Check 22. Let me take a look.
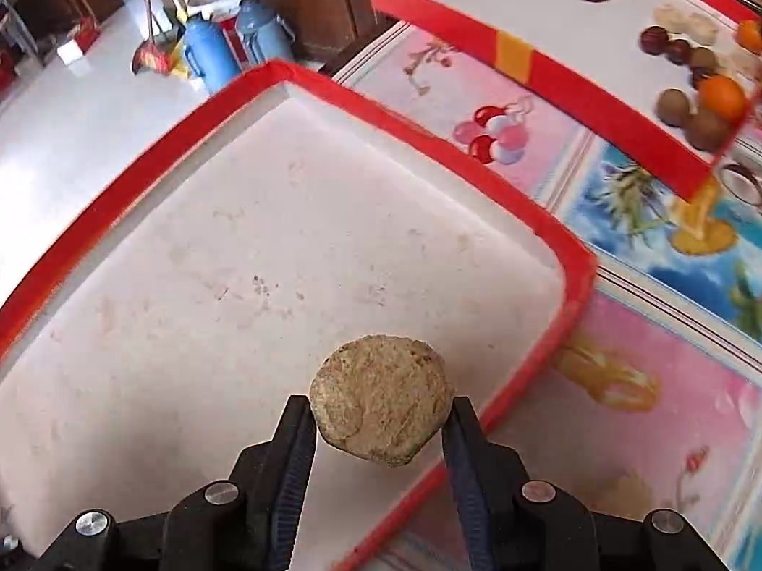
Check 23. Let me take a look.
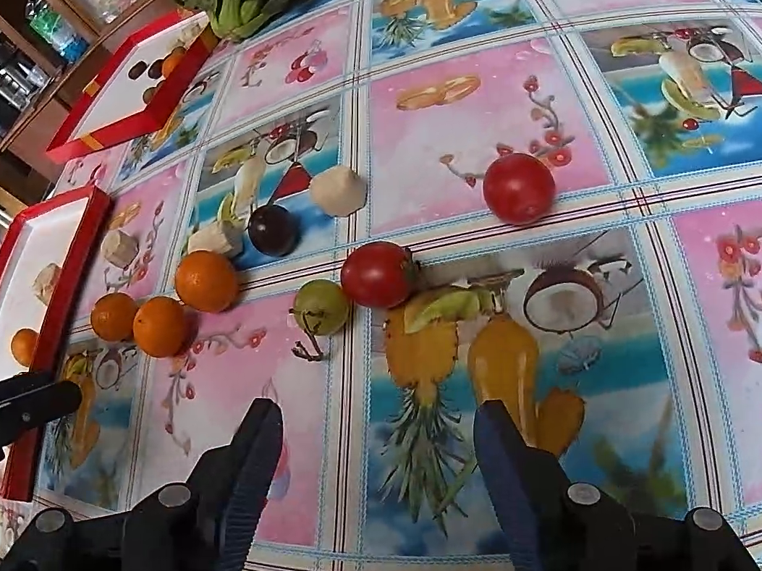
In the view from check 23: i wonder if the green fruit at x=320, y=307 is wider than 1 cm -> yes
